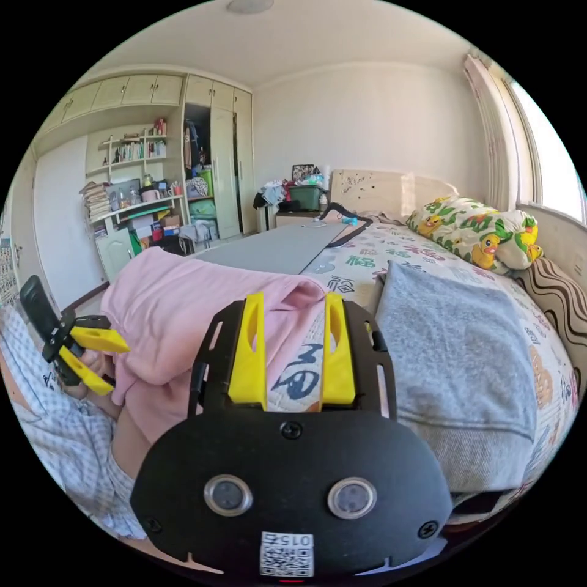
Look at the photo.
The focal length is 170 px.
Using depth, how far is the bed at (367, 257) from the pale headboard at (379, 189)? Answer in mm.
Roughly 2069 millimetres.

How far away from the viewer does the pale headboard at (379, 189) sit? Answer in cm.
It's about 194.4 centimetres away.

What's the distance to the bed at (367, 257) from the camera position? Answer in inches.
The bed at (367, 257) sits about 25.4 inches away.

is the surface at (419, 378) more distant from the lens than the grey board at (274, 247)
no

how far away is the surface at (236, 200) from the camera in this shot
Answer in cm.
276.8 centimetres.

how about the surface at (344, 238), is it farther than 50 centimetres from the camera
yes

